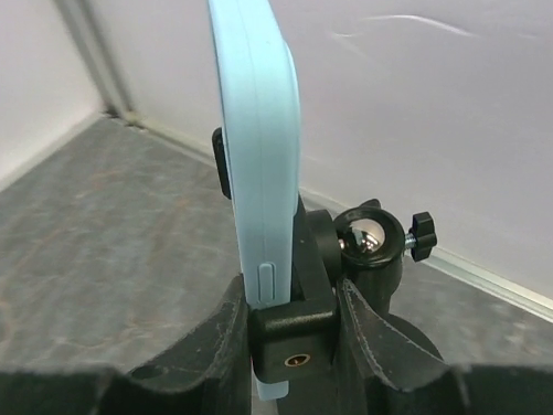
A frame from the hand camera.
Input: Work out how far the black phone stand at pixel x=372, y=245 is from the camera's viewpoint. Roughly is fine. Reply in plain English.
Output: The depth is 164 mm.
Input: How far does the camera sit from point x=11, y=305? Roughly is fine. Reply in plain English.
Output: Roughly 354 mm from the viewpoint.
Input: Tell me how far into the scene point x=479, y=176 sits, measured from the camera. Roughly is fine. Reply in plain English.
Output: Somewhere near 307 mm.
